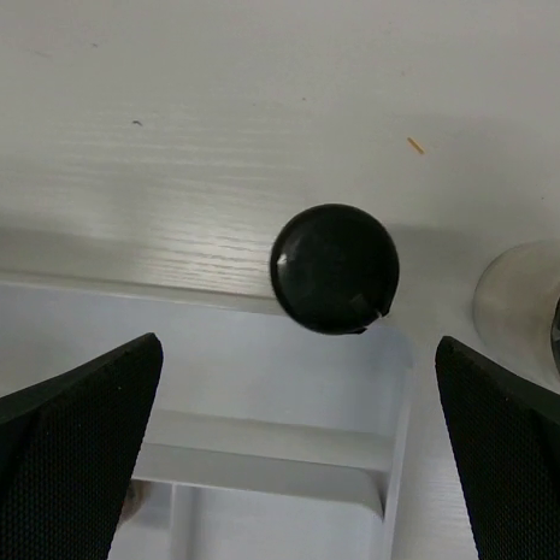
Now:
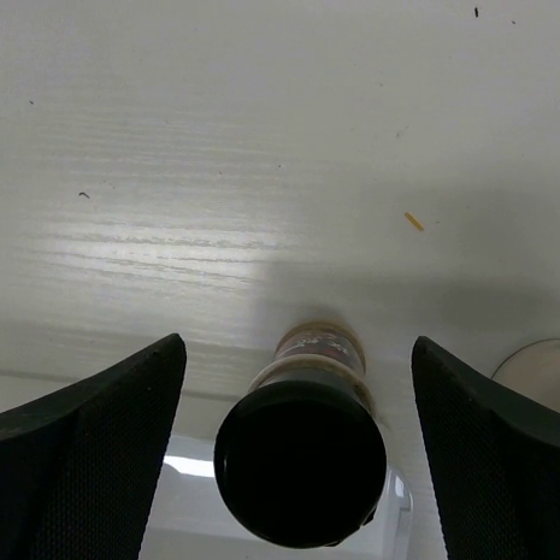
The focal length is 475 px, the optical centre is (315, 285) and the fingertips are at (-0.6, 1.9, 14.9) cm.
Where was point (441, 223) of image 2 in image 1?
[439, 147]
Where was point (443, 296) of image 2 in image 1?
[441, 210]
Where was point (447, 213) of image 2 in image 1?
[444, 139]
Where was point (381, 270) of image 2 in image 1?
[388, 187]
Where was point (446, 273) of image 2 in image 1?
[442, 190]
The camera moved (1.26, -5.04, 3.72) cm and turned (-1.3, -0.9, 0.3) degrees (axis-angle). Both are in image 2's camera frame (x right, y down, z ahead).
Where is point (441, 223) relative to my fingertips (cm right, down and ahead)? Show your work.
Match in image 1: (439, 147)
Lens distortion: small
Without the rotation = (439, 147) rotated by (1.3, 0.9, -0.3) degrees = (447, 134)
Disparity in y = 134 − 223 = -89 px
Pixels from centre = 134 − 285 = -151 px
Depth = (focal length × move down − pixels from centre × move ahead) / disparity = (475 × (-5.04) − (-151) × 3.72) / (-89) = (-2394 − (-561.72)) / (-89) = -1832.28 / (-89) = 20.6 cm
Right of the camera = (x − centre x) × depth / focal length = (441 − 315) × 20.6 / 475 = 5.5 cm
Down from the camera = (y − centre y) × depth / focal length = (223 − 285) × 20.6 / 475 = -2.7 cm
From the fingertips = (right, down, depth) − fingertips = (5.5, -2.7, 20.6) − (-0.6, 1.9, 14.9) = (6.1, -4.6, 5.7) cm
Between the fingers? no
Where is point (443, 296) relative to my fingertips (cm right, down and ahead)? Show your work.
Match in image 1: (441, 210)
Lens distortion: small
Without the rotation = (441, 210) rotated by (1.3, 0.9, -0.3) degrees = (449, 198)
Disparity in y = 198 − 296 = -98 px
Pixels from centre = 198 − 285 = -87 px
Depth = (focal length × move down − pixels from centre × move ahead) / disparity = (475 × (-5.04) − (-87) × 3.72) / (-98) = (-2394 − (-323.64)) / (-98) = -2070.36 / (-98) = 21.1 cm
Right of the camera = (x − centre x) × depth / focal length = (443 − 315) × 21.1 / 475 = 5.7 cm
Down from the camera = (y − centre y) × depth / focal length = (296 − 285) × 21.1 / 475 = 0.5 cm
From the fingertips = (right, down, depth) − fingertips = (5.7, 0.5, 21.1) − (-0.6, 1.9, 14.9) = (6.3, -1.4, 6.2) cm
Between the fingers? no
